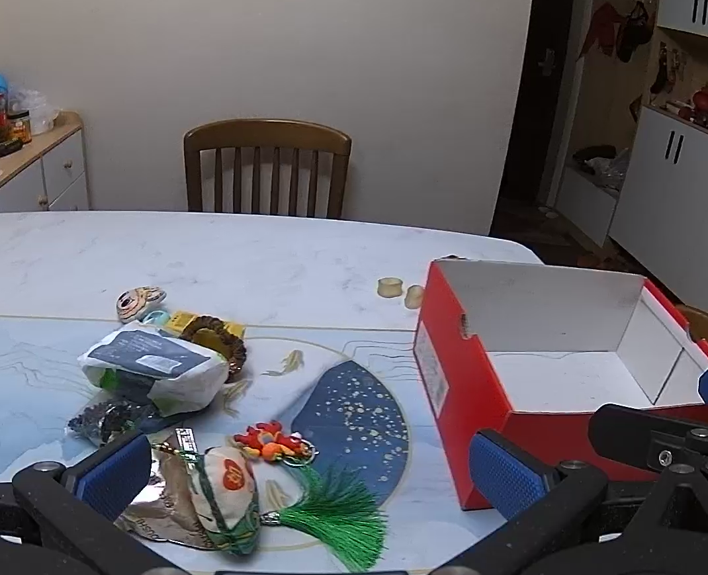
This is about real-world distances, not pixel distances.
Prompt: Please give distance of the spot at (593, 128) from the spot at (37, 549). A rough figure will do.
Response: ~346 cm.

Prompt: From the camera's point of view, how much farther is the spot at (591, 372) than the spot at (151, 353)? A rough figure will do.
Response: ~15 cm.

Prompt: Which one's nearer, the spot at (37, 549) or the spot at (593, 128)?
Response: The spot at (37, 549).

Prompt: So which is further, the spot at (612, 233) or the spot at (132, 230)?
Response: The spot at (612, 233).

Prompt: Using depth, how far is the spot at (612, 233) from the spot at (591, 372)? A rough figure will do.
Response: ~244 cm.

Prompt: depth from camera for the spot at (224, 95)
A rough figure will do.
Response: ~129 cm.

